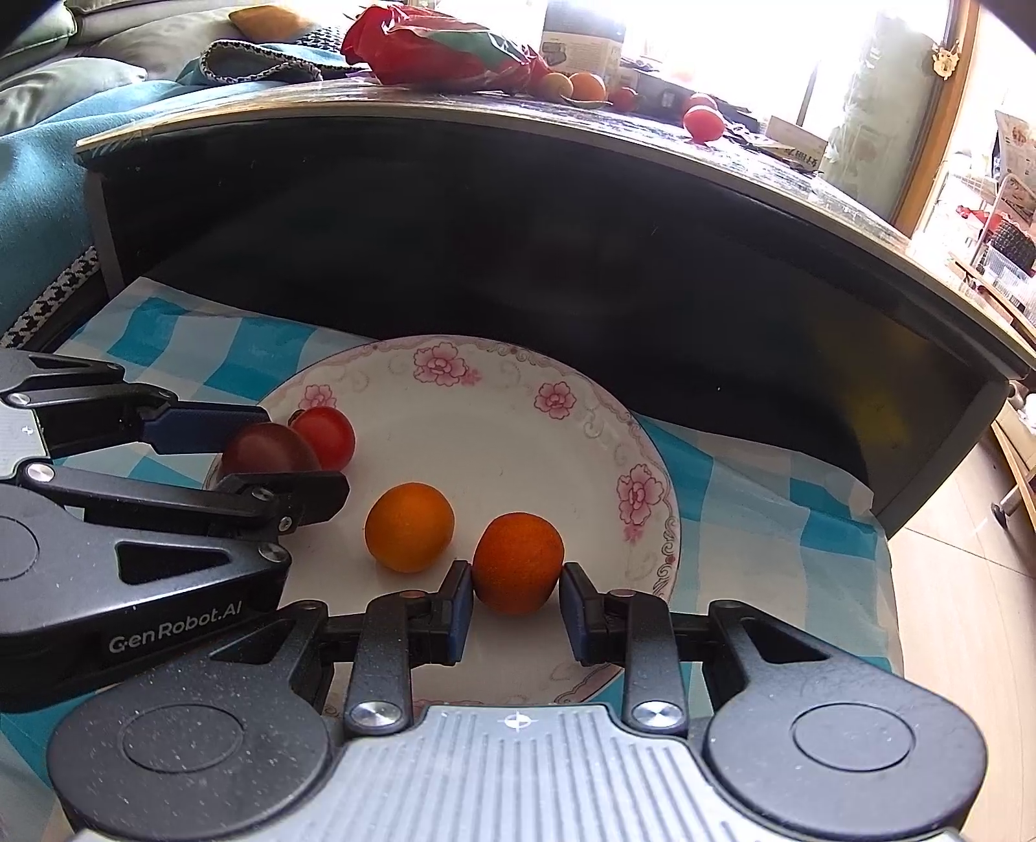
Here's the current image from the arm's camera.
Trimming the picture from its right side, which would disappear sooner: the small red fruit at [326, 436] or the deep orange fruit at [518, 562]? The deep orange fruit
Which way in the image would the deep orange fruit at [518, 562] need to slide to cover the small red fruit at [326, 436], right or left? Left
